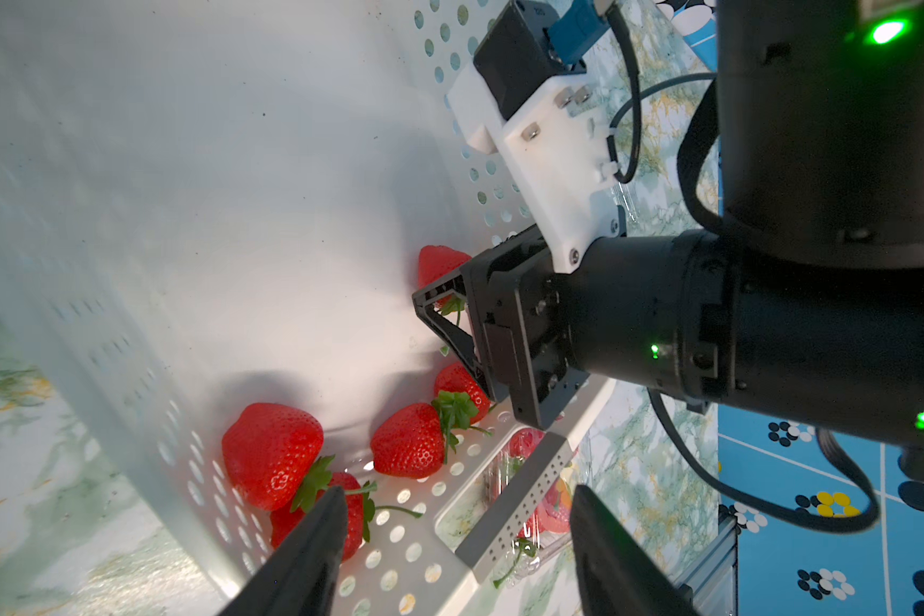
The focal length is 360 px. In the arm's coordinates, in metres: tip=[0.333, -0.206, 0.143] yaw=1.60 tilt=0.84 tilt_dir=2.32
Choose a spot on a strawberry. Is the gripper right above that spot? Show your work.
Strawberry: pixel (272, 442)
Where the gripper would land: (313, 419)
Offset right in the image ≈ -0.019 m
Offset up in the image ≈ -0.006 m
Image right, in the arm's axes = (cos(yaw), sin(yaw)) = (cos(1.60), sin(1.60)) = (-0.029, 1.000)
Image up, in the arm's axes = (-sin(yaw), cos(yaw)) = (-1.000, -0.029)
Move = offset right × image right + offset up × image up = -0.019 × (-0.029, 1.000) + (-0.006) × (-1.000, -0.029) = (0.007, -0.019) m
New position = tip + move = (0.333, -0.206) + (0.007, -0.019) = (0.340, -0.225) m
Distance to move = √(0.007² + (-0.019)²) = 0.02025 m
Lined up (within 0.02 m)? 0.02025 ≥ 0.02, so no
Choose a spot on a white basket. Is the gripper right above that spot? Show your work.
White basket: pixel (197, 172)
Where the gripper would land: (313, 419)
Offset right in the image ≈ -0.049 m
Offset up in the image ≈ 0.110 m
Image right, in the arm's axes = (cos(yaw), sin(yaw)) = (cos(1.60), sin(1.60)) = (-0.029, 1.000)
Image up, in the arm's axes = (-sin(yaw), cos(yaw)) = (-1.000, -0.029)
Move = offset right × image right + offset up × image up = -0.049 × (-0.029, 1.000) + 0.110 × (-1.000, -0.029) = (-0.109, -0.052) m
New position = tip + move = (0.333, -0.206) + (-0.109, -0.052) = (0.224, -0.258) m
Distance to move = √((-0.109)² + (-0.052)²) = 0.121 m
Lined up (within 0.02 m)? 0.121 ≥ 0.02, so no
